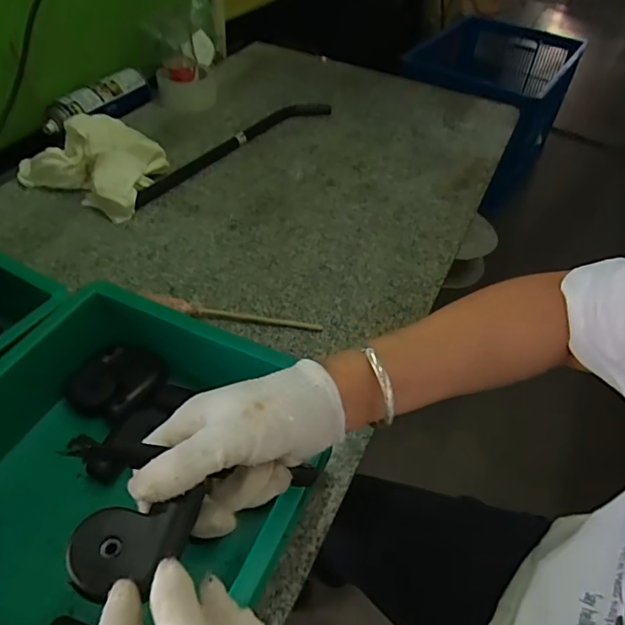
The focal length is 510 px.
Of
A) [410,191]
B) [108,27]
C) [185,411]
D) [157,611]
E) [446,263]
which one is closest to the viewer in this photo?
[157,611]

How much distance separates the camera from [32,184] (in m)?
0.685

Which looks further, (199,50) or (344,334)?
(199,50)

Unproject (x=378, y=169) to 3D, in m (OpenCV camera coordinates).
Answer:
(0.104, -0.224, 0.802)

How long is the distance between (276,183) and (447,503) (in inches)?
19.18

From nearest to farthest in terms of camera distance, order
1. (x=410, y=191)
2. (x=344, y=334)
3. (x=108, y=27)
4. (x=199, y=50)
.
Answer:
(x=344, y=334)
(x=410, y=191)
(x=108, y=27)
(x=199, y=50)

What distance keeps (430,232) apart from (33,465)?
52.5cm

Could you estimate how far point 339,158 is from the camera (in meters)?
0.813

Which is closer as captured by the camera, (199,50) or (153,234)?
(153,234)

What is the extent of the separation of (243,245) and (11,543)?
1.304 ft

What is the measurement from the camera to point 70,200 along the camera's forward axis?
0.679 m

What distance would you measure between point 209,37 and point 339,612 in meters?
1.174

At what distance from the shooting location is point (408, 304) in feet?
1.950

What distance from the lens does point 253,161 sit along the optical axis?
78.4 centimetres

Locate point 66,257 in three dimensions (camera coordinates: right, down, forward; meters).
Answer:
(-0.290, -0.065, 0.604)

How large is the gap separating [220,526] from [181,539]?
2.0 centimetres

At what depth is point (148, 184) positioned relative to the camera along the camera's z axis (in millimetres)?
692

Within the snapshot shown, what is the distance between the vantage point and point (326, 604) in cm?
104.9

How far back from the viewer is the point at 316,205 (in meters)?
0.710

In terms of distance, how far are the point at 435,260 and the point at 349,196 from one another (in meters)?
0.167

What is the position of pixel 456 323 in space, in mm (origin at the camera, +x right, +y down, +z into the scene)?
(99, 7, 352)

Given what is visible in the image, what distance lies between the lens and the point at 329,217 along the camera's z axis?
698 mm

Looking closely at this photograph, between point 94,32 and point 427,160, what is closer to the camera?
point 427,160
